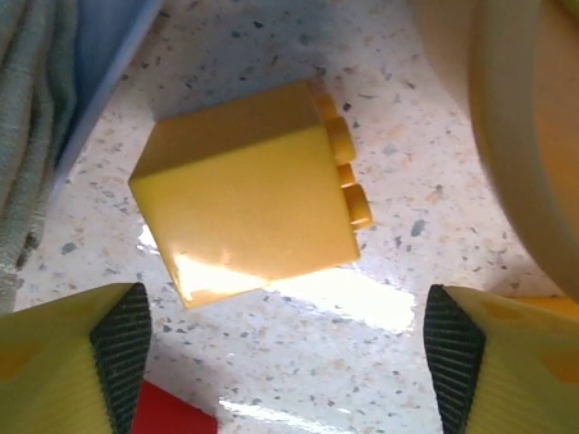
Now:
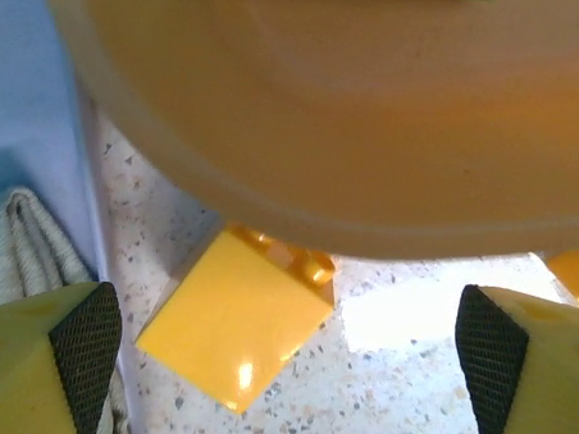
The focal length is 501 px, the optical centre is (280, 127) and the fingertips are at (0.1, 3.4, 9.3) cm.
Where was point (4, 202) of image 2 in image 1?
out of view
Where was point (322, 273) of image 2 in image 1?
[364, 221]
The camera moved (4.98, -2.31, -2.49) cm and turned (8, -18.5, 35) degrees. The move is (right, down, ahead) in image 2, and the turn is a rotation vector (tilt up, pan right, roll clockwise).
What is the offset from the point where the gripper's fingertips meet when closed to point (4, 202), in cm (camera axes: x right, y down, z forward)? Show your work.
In image 1: out of view, so can't triangulate
Depth: about 12.8 cm
Right of the camera = (x - centre x) * depth / focal length = (4 - 280) * 12.8 / 501 = -7.1 cm
Down from the camera = (y - centre y) * depth / focal length = (202 - 127) * 12.8 / 501 = 1.9 cm
Offset = (right, down, depth) - fingertips = (-7.1, 1.9, 12.8) - (0.1, 3.4, 9.3) = (-7.2, -1.5, 3.5) cm
Would the fingertips close on that exact spot? no
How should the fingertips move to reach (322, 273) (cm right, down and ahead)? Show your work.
In image 1: (364, 221)
Lens distortion: small
With the camera's turn undone = (364, 221) rotated by (-8, 18.5, -35) degrees = (613, 179)
Parallax in x = 613 - 322 = 291 px
Pixels from centre = 613 - 280 = 333 px
Depth = (focal length * move right - pixels from centre * move ahead) / parallax = (501 * 4.98 - 333 * (-2.49)) / 291 = (2494.98 - (-829.17)) / 291 = 3324.15 / 291 = 11.4 cm
Right of the camera = (x - centre x) * depth / focal length = (322 - 280) * 11.4 / 501 = 1.0 cm
Down from the camera = (y - centre y) * depth / focal length = (273 - 127) * 11.4 / 501 = 3.3 cm
Offset = (right, down, depth) - fingertips = (1.0, 3.3, 11.4) - (0.1, 3.4, 9.3) = (0.9, -0.1, 2.1) cm
Would the fingertips close on that exact spot? no
